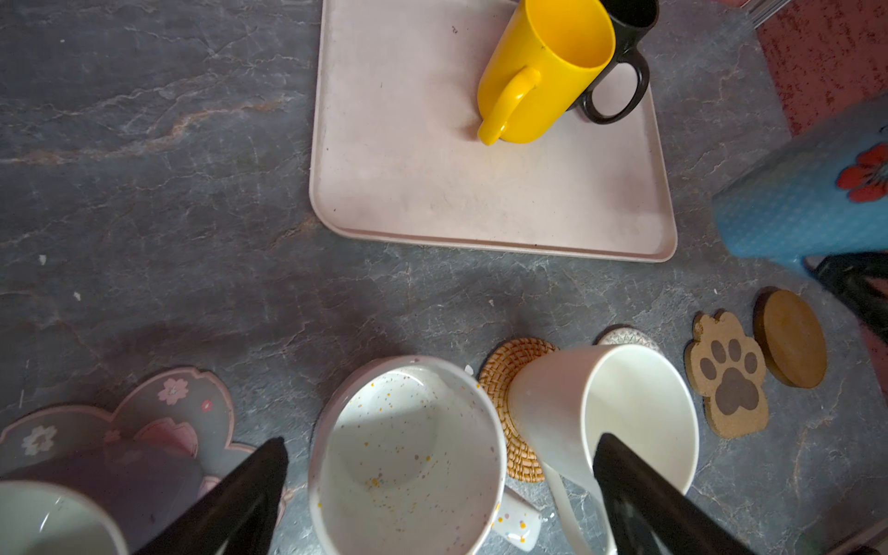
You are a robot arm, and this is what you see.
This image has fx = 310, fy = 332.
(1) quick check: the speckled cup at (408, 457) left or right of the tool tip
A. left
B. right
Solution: A. left
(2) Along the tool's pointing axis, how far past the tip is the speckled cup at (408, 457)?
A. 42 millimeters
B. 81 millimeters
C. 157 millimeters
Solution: B. 81 millimeters
